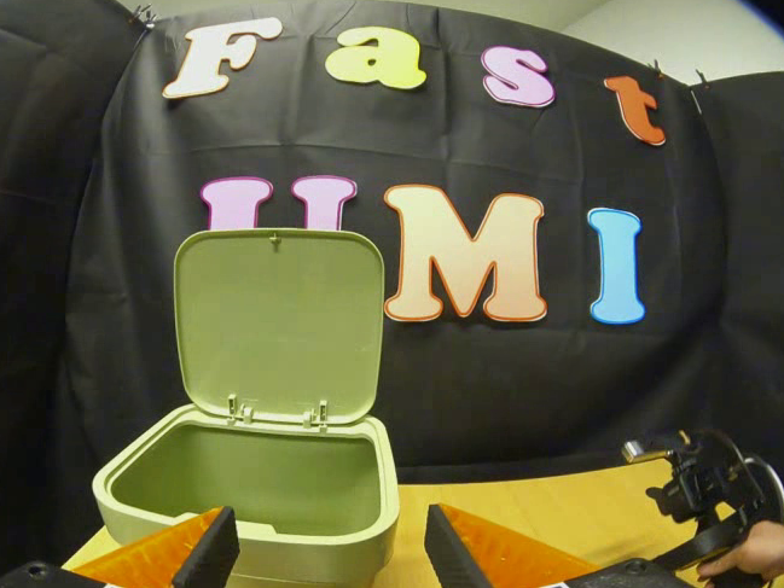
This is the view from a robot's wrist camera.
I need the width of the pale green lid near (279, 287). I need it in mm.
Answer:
The span of the pale green lid near (279, 287) from edge to edge is 183 millimeters.
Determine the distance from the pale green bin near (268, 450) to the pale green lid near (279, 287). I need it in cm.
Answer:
The real-world distance between the pale green bin near (268, 450) and the pale green lid near (279, 287) is approximately 18 centimeters.
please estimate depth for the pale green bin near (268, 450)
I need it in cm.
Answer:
The pale green bin near (268, 450) has a depth from the camera of 35 centimeters.
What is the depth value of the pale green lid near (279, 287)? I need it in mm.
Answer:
The pale green lid near (279, 287) lies at roughly 314 millimeters from the camera.
